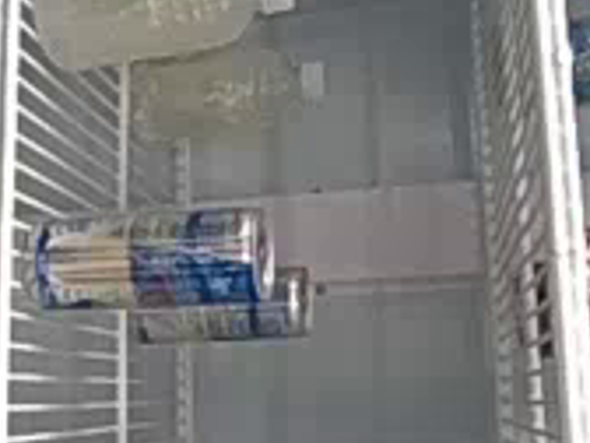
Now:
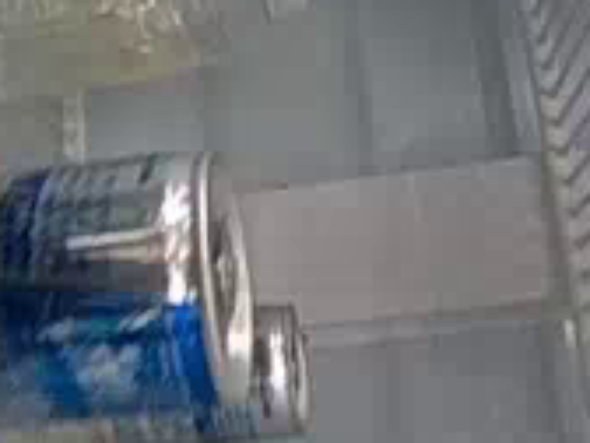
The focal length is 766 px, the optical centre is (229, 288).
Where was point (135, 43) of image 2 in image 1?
[226, 117]
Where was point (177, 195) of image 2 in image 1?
[246, 225]
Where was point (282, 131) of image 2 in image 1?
[319, 153]
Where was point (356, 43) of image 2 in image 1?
[371, 97]
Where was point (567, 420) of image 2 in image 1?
[484, 347]
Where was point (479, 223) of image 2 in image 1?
[437, 221]
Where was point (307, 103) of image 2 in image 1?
[336, 135]
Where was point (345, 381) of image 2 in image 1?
[348, 316]
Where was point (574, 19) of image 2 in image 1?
[501, 97]
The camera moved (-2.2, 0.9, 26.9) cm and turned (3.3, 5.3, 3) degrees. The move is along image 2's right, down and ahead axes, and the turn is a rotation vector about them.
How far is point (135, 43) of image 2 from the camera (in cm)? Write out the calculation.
In image 1: (226, 117)
Lens distortion: small
With the camera's turn undone = (226, 117) rotated by (-3.3, -5.3, -3) degrees = (148, 164)
Disparity in y = 164 - 43 = 121 px
Pixels from centre = 164 - 288 = -124 px
Depth = (focal length · move down - pixels from centre · move ahead) / disparity = (766 · 0.9 - (-124) · 26.9) / 121 = (689.4 - (-3335.6)) / 121 = 4025 / 121 = 33.3 cm
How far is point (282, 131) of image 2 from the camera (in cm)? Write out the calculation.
In image 1: (319, 153)
Lens distortion: small
With the camera's turn undone = (319, 153) rotated by (-3.3, -5.3, -3) degrees = (241, 196)
Disparity in y = 196 - 131 = 65 px
Pixels from centre = 196 - 288 = -92 px
Depth = (focal length · move down - pixels from centre · move ahead) / disparity = (766 · 0.9 - (-92) · 26.9) / 65 = (689.4 - (-2474.8)) / 65 = 3164.2 / 65 = 48.7 cm
